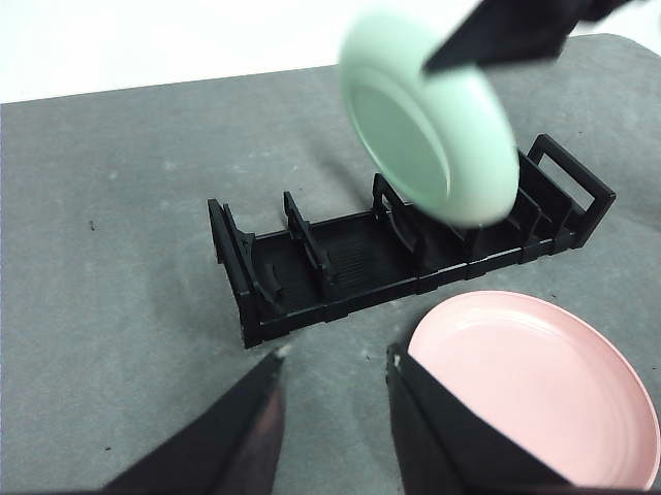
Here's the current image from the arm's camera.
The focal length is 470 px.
What is the fingertip distance to the pink plate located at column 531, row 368? (in cm)
=> 35.6 centimeters
